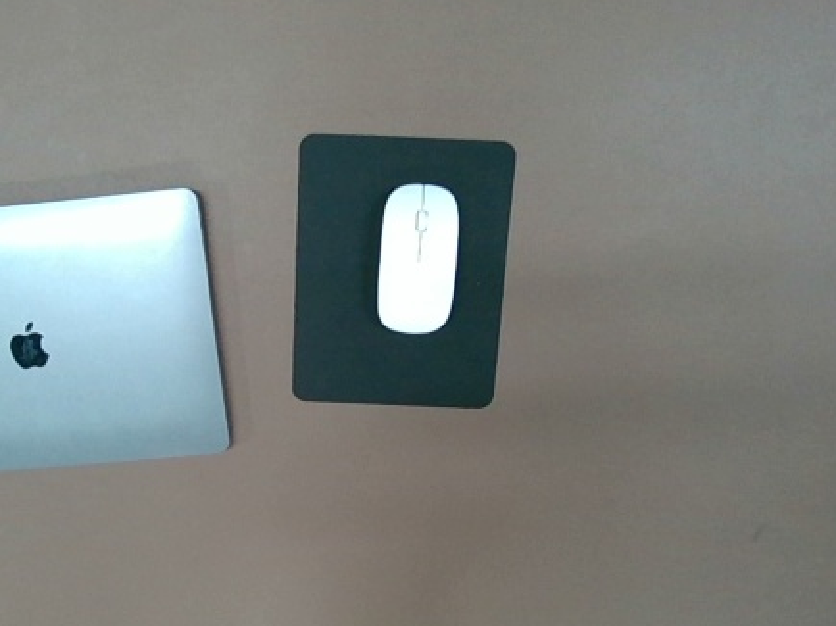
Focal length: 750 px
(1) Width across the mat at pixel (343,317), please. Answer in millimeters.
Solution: 163 millimeters.
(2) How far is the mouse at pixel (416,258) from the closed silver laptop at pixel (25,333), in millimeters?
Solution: 315 millimeters.
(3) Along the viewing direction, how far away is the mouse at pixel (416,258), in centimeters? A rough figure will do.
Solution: 56 centimeters.
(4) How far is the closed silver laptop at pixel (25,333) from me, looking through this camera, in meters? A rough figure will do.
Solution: 0.60 meters.
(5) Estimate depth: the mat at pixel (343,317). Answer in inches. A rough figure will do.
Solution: 23 inches.
